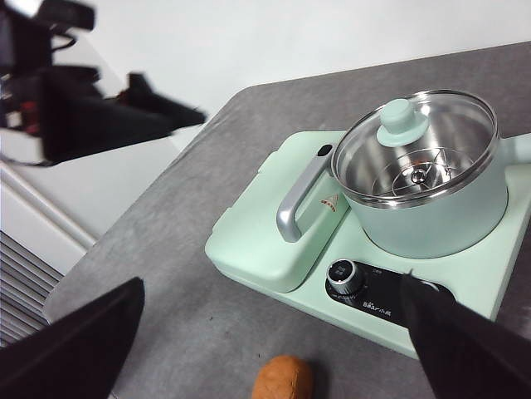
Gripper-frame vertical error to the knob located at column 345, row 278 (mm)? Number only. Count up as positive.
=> -147
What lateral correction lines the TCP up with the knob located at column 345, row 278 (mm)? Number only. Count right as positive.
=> +76
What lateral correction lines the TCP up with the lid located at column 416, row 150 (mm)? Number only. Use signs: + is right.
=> +135
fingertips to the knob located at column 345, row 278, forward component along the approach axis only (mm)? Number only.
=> 230
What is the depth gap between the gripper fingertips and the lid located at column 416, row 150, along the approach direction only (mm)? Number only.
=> 242
